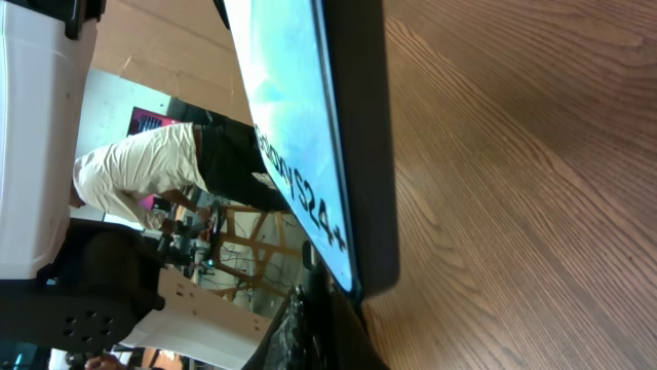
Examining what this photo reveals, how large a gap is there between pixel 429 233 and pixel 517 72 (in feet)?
0.776

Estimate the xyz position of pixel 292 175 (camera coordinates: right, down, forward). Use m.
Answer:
(-0.007, -0.002, 0.069)

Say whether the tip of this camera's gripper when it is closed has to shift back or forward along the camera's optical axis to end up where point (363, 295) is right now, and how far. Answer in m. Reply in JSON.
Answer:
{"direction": "back", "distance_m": 0.048}

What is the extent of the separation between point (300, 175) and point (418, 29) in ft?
2.099

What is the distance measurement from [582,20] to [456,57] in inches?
6.64

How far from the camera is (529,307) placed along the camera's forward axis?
1.102 feet

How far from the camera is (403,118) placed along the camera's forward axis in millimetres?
582

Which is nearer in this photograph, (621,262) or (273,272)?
(621,262)

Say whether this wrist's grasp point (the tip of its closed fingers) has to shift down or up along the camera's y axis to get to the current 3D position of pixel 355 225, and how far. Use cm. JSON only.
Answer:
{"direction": "up", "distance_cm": 2.9}

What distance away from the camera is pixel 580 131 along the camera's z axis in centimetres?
33.7

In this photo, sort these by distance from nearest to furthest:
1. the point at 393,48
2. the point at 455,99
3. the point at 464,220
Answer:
the point at 464,220 < the point at 455,99 < the point at 393,48

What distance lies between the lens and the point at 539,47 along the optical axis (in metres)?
0.397

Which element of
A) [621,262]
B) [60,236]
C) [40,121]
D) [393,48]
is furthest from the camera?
[393,48]

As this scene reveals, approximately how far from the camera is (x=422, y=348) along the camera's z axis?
0.432m

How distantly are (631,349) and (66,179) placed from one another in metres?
0.451

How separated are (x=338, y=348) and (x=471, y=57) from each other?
0.519 metres

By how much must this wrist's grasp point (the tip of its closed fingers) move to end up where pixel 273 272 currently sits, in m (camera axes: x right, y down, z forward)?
(-0.403, 0.655, 2.481)

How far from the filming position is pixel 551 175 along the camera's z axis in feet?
1.147

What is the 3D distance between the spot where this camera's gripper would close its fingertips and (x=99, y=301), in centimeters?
24.1

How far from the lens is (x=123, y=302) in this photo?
264mm

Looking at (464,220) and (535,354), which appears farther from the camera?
(464,220)

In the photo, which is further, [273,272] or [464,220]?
[273,272]

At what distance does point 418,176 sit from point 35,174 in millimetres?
450

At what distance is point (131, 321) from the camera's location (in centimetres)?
27.2

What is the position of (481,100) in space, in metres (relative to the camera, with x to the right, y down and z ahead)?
(0.212, -0.113, 0.451)

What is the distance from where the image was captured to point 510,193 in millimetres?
383

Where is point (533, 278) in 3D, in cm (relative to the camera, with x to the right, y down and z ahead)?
(21.4, 9.7, 34.0)
